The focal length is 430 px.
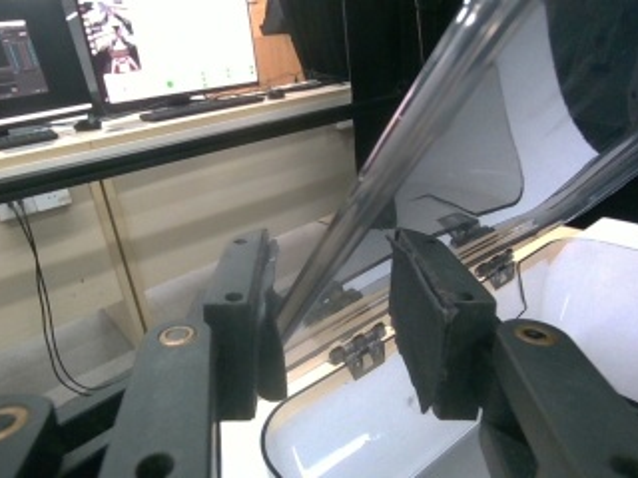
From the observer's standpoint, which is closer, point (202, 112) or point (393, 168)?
point (393, 168)

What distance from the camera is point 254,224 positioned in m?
1.546

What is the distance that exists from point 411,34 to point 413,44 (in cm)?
2.7

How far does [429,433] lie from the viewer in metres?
0.233

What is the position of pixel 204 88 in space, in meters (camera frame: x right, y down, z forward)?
(-0.429, -0.562, 1.580)

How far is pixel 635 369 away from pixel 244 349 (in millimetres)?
281

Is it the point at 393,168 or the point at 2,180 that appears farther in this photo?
the point at 2,180

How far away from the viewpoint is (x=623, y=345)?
10.45 inches

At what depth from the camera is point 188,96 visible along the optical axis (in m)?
1.553

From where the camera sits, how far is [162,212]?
4.331ft

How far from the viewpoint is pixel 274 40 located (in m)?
1.830

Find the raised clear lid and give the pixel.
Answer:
(465, 150)

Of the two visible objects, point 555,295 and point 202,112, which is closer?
point 555,295

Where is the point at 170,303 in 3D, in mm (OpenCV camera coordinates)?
(-596, 259, 1689)

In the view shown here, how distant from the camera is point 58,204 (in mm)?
1096

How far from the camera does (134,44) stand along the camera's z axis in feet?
4.588

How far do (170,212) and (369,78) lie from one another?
72.3 centimetres
